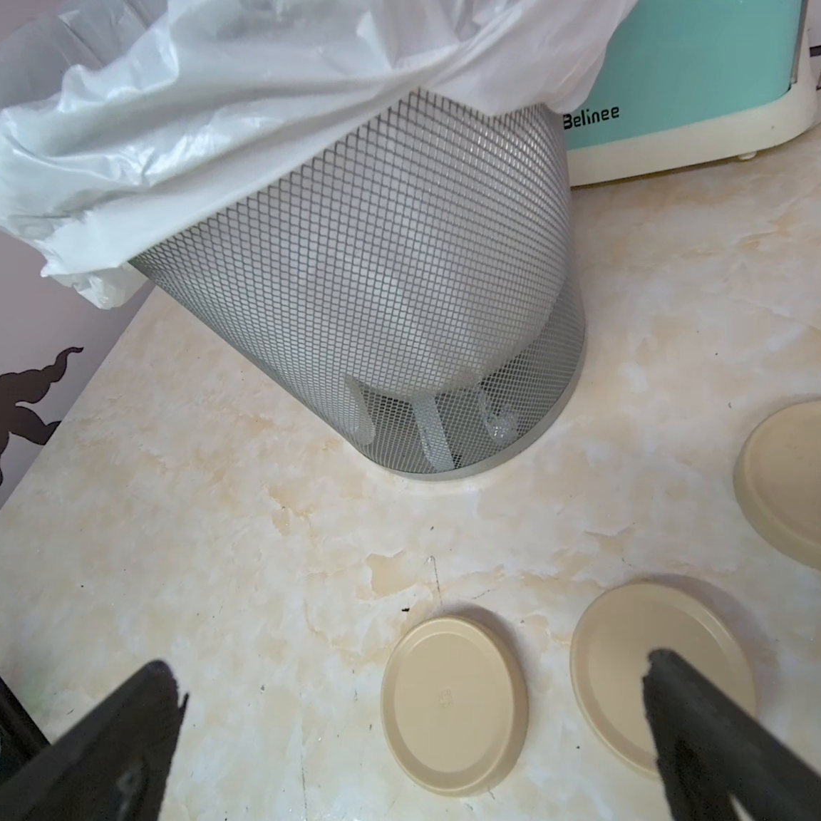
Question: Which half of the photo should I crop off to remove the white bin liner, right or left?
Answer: Left

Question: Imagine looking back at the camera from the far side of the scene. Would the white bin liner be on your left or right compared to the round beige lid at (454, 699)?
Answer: Right

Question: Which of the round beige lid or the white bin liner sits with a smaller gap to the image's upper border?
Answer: The white bin liner

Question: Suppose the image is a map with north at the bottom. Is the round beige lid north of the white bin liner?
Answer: Yes

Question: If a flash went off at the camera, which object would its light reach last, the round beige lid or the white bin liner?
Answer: The round beige lid

